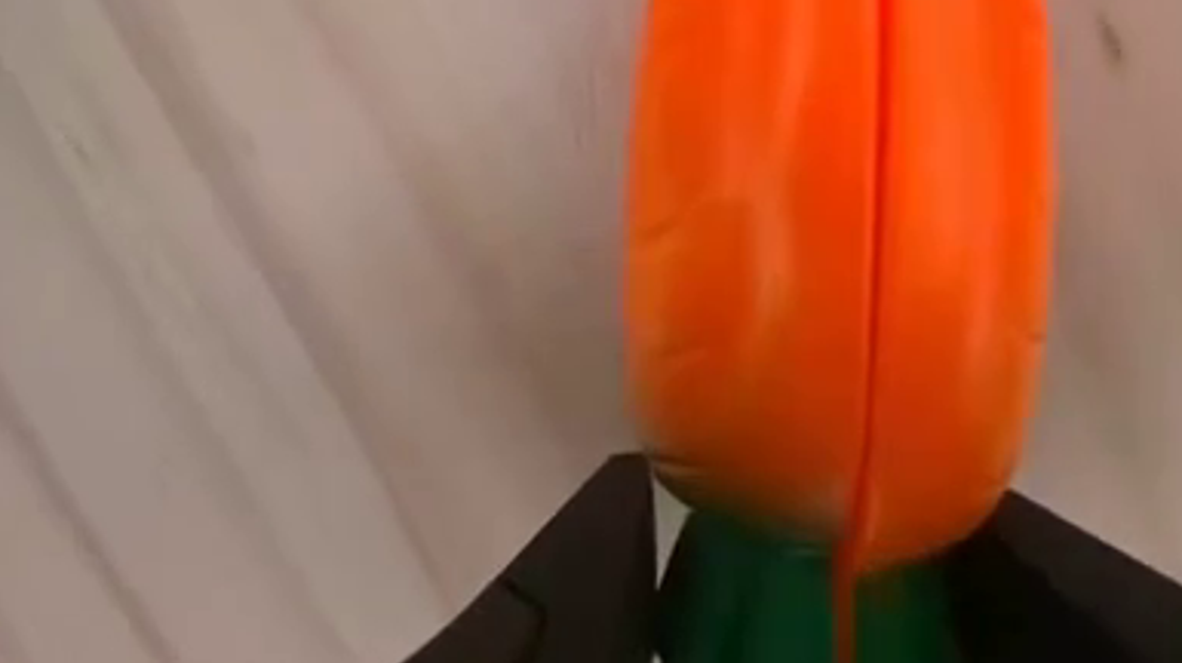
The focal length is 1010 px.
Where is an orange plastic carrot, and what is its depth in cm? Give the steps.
Location: (842, 240)
Edges: (628, 260), (1052, 272)
Apparent span = √((1052 − 628)² + (272 − 260)²) = 424 px
Actual span ≈ 3.3 cm
Depth = focal length × actual span / apparent span = 1010 × 3.3 / 424 = 7.9 cm
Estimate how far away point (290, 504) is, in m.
0.123
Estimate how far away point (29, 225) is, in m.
0.116
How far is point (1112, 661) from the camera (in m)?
0.071
